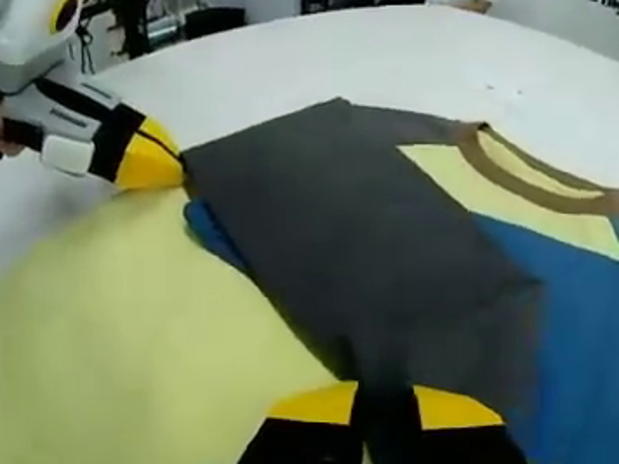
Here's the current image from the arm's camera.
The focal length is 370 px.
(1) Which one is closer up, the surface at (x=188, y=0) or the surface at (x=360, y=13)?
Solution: The surface at (x=360, y=13) is in front.
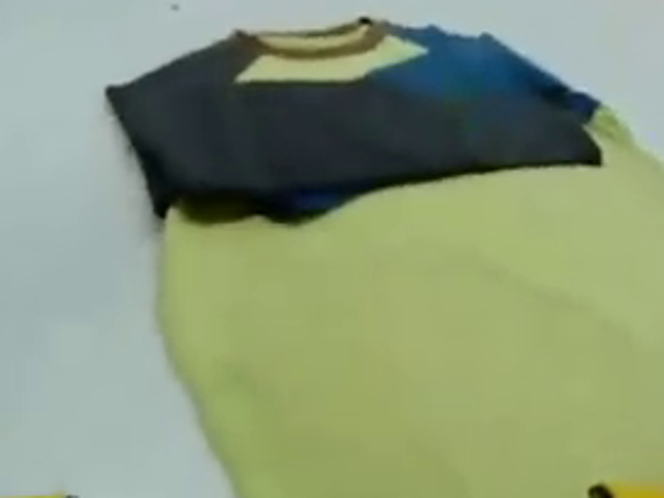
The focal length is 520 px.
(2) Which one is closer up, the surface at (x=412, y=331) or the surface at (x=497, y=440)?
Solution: The surface at (x=497, y=440) is in front.
